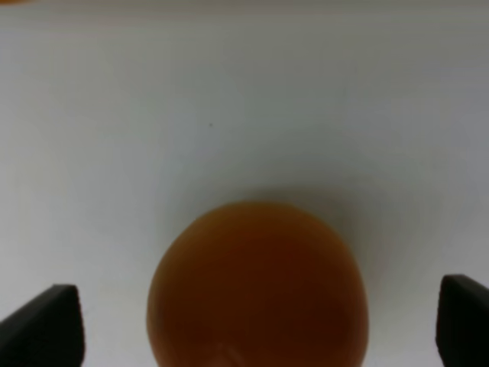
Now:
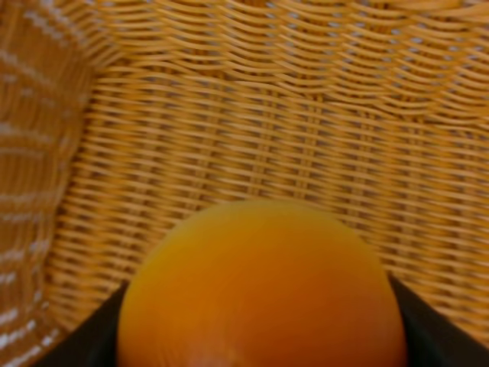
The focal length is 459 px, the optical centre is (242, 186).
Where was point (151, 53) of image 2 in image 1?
out of view
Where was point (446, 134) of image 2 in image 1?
out of view
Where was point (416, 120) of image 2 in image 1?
out of view
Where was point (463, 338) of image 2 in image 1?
on the gripper
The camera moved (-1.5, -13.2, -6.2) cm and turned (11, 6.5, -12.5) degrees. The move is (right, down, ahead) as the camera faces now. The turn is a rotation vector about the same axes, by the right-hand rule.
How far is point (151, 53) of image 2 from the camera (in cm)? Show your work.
Match in image 1: out of view, so can't triangulate
Estimated depth ≈ 22.9 cm
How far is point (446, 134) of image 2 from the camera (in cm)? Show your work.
Match in image 1: out of view, so can't triangulate
Estimated depth ≈ 24.2 cm
